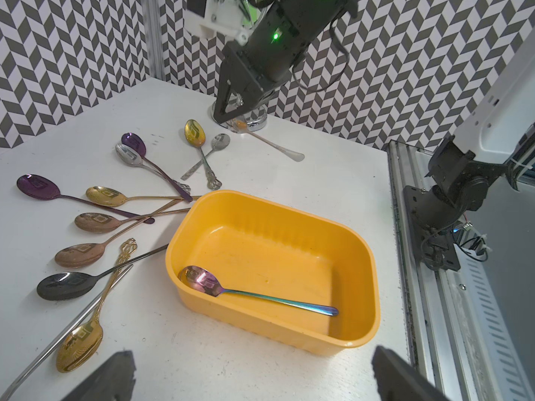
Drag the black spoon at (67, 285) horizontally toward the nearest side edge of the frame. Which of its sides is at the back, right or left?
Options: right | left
right
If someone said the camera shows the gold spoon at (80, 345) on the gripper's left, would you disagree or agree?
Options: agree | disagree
agree
